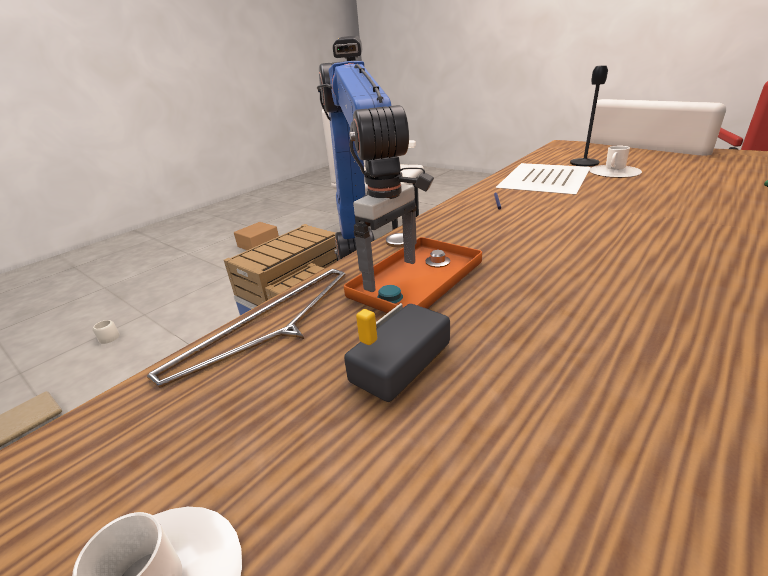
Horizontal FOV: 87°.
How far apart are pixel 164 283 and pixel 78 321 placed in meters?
0.518

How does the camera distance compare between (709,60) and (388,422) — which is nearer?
(388,422)

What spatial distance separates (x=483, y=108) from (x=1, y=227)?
13.995 feet

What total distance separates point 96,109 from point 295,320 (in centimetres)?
356.9

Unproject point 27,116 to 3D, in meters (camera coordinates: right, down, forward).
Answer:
(-2.589, -1.246, 2.927)

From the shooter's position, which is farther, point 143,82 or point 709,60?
point 143,82

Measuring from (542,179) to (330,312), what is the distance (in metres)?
1.068

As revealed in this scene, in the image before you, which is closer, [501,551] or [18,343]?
[501,551]

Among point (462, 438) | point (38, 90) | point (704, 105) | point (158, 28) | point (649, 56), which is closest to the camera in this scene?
point (462, 438)

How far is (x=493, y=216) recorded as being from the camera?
3.999ft

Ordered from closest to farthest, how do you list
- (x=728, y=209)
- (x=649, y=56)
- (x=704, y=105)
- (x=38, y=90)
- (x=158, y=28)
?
(x=728, y=209)
(x=704, y=105)
(x=38, y=90)
(x=649, y=56)
(x=158, y=28)

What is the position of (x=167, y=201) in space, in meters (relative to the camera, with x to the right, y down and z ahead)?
(-2.065, -0.825, 3.844)

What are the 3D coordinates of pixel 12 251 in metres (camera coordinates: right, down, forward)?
(-2.820, -0.277, 3.059)

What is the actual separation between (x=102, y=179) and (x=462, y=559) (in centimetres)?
403.4

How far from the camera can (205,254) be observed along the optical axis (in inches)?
120.89

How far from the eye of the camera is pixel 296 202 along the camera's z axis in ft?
13.223

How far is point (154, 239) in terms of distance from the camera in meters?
3.428

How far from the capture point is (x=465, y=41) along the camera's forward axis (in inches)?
156.75

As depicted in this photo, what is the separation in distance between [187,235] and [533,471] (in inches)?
140.40

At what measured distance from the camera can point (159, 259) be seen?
10.017 feet

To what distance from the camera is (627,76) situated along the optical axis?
3310mm

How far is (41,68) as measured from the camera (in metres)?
2.918

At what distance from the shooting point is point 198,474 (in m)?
0.519
